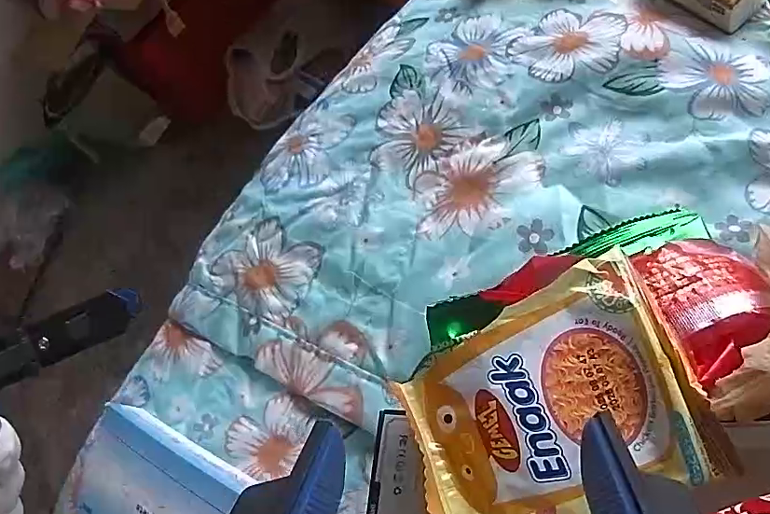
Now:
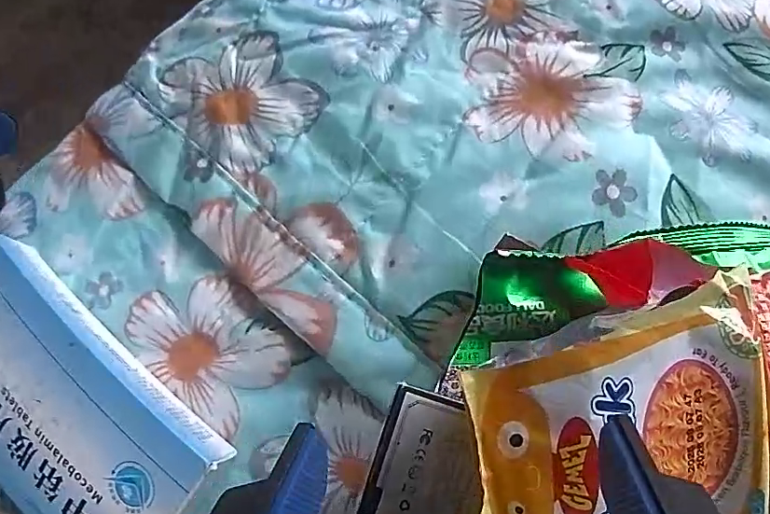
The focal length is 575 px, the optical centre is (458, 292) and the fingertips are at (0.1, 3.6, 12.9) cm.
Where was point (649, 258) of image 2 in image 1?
[535, 269]
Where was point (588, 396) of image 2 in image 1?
[484, 373]
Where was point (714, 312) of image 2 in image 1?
[584, 289]
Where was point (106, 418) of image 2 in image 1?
[211, 503]
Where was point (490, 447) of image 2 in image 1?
[435, 429]
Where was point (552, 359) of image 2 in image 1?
[452, 355]
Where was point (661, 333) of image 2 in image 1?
[538, 315]
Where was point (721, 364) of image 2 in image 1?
[604, 324]
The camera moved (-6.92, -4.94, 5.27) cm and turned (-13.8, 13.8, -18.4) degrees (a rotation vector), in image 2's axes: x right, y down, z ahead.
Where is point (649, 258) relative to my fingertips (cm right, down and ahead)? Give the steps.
In image 1: (535, 269)
Lens distortion: small
With the camera's turn undone = (535, 269) rotated by (13.8, -13.8, 18.4) degrees = (424, 133)
Parallax in x = 424 − 649 = -225 px
Pixels from centre = 424 − 458 = -34 px
Depth = (focal length × move right − pixels from centre × move ahead) ÷ parallax = (575 × (-6.92) − (-34) × 5.27) ÷ (-225) = (-3979 − (-179.18)) ÷ (-225) = -3799.82 ÷ (-225) = 16.9 cm
Right of the camera ≈ 5.8 cm
Down from the camera ≈ -1.0 cm
Offset = (right, down, depth) − fingertips = (5.8, -1.0, 16.9) − (0.1, 3.6, 12.9) = (5.7, -4.6, 4.0) cm
Between the fingers? no
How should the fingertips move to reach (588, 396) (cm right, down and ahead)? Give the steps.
In image 1: (484, 373)
Lens distortion: small
With the camera's turn undone = (484, 373) rotated by (13.8, -13.8, 18.4) degrees = (341, 217)
Parallax in x = 341 − 588 = -247 px
Pixels from centre = 341 − 458 = -117 px
Depth = (focal length × move right − pixels from centre × move ahead) ÷ parallax = (575 × (-6.92) − (-117) × 5.27) ÷ (-247) = (-3979 − (-616.59)) ÷ (-247) = -3362.41 ÷ (-247) = 13.6 cm
Right of the camera = (x − centre x) × depth ÷ focal length = (588 − 458) × 13.6 ÷ 575 = 3.1 cm
Down from the camera = (y − centre y) × depth ÷ focal length = (396 − 292) × 13.6 ÷ 575 = 2.5 cm
Offset = (right, down, depth) − fingertips = (3.1, 2.5, 13.6) − (0.1, 3.6, 12.9) = (3.0, -1.1, 0.7) cm
Between the fingers? maybe
